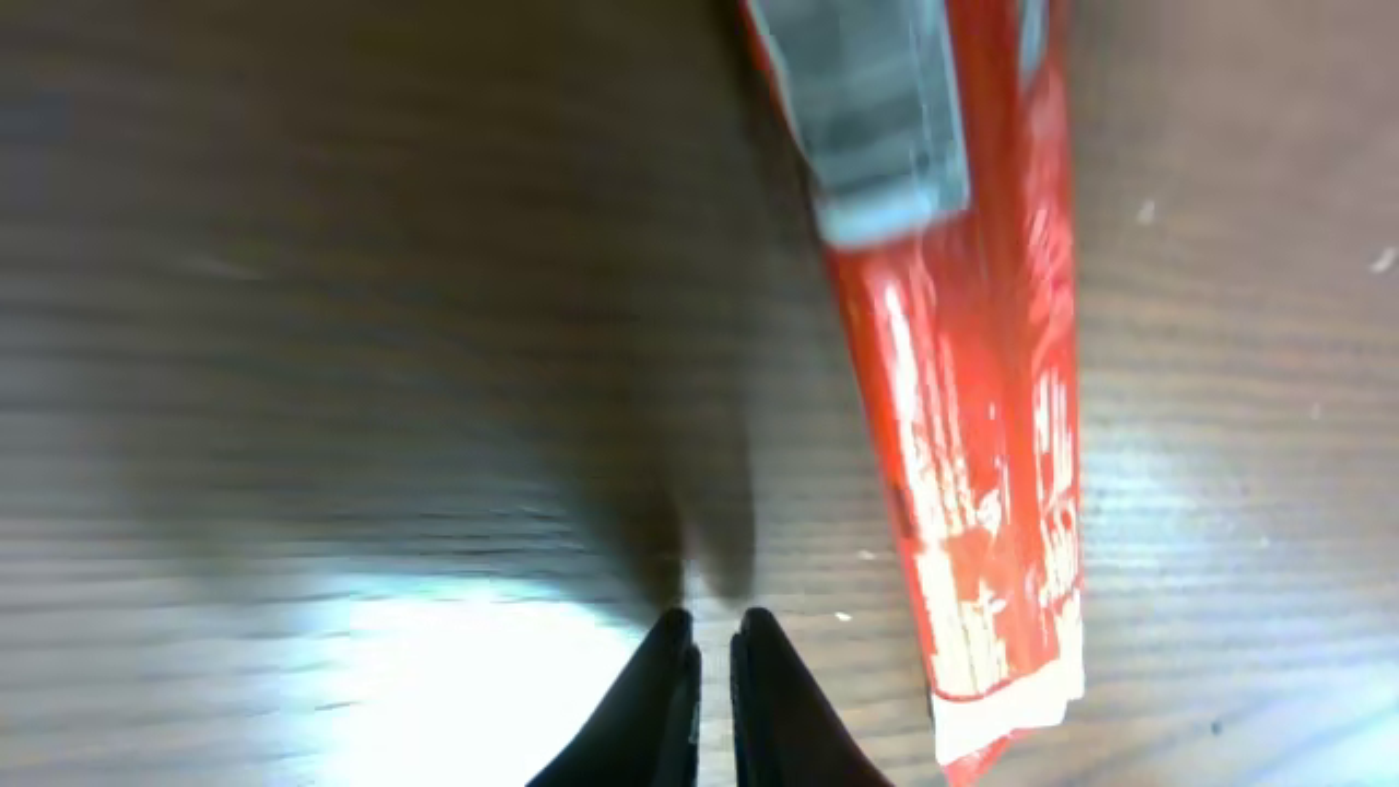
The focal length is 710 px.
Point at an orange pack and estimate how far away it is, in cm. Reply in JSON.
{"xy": [914, 84], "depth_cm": 6.2}
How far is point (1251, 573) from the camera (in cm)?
14.0
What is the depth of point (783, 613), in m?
0.105
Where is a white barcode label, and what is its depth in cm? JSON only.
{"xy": [857, 51], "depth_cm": 6.0}
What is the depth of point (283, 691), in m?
0.085
